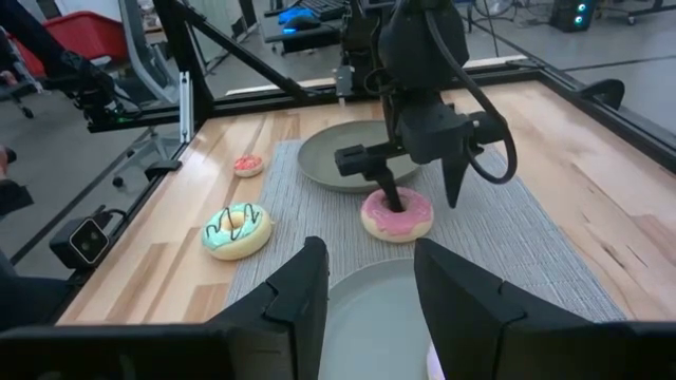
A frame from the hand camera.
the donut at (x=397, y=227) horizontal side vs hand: right
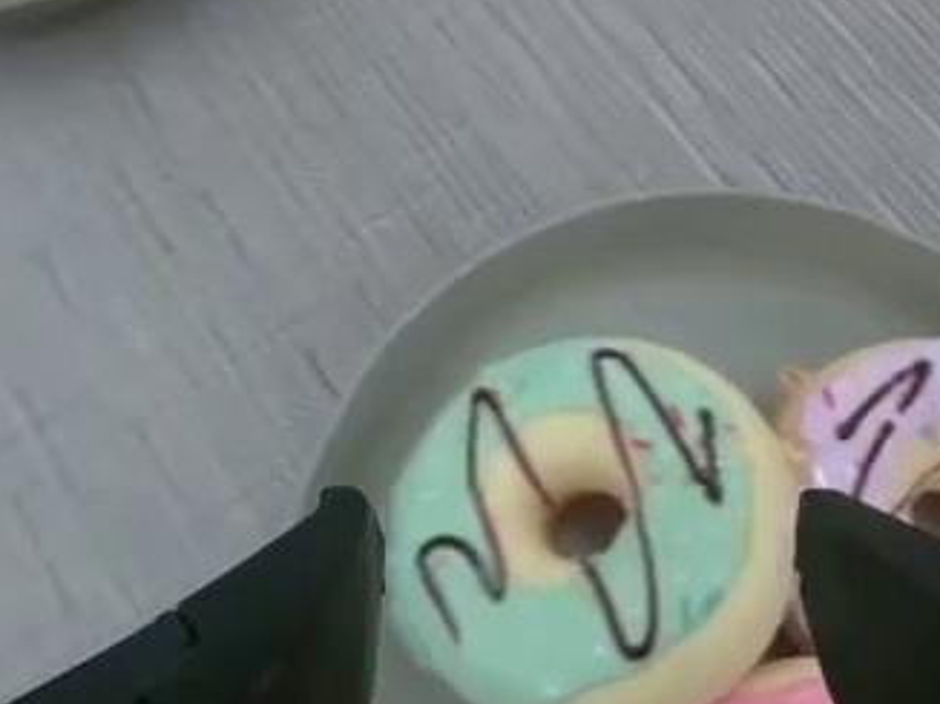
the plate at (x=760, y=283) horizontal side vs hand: right
